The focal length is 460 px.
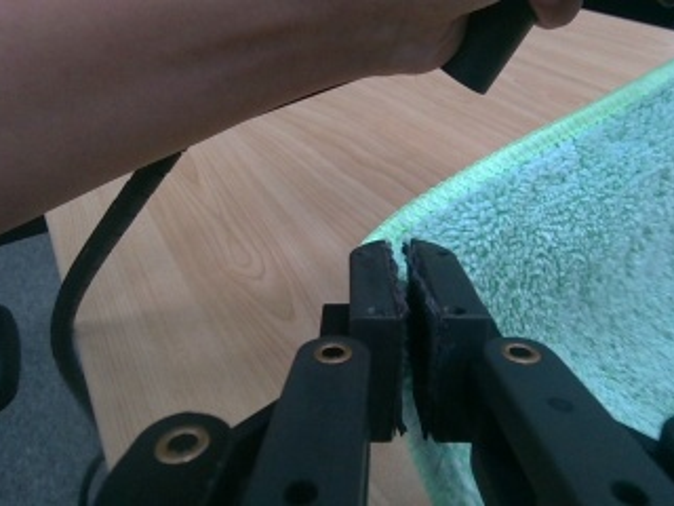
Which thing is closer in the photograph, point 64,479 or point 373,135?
point 373,135

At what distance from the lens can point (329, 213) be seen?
299 mm

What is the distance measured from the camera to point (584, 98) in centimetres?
37.4

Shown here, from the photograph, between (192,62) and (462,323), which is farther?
(192,62)

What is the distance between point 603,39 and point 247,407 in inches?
19.78

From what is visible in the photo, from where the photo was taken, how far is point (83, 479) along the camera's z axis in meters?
0.857

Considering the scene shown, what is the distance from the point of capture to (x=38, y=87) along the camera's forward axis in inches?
5.02

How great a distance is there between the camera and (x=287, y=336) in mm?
232

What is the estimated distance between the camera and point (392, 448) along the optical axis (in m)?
0.184

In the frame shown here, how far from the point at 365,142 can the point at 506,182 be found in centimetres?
25.2

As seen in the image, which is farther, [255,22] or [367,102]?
[367,102]

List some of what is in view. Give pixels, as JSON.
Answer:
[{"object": "towel", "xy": [651, 211]}]

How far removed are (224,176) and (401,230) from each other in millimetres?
266

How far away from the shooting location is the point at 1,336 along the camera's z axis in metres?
0.286

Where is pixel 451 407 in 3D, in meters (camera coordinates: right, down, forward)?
(0.019, 0.026, 0.074)

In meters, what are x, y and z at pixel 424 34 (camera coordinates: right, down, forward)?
(0.030, -0.074, 0.154)

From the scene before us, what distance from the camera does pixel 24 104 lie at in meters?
0.129

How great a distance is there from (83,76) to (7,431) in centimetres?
109.5
